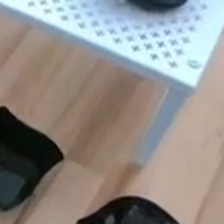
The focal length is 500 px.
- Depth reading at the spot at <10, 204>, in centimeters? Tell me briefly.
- I'd say 42.1 cm.
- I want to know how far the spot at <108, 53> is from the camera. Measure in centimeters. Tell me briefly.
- Its depth is about 41.5 cm.
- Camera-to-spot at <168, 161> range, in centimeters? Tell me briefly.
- Depth: 52.9 cm.
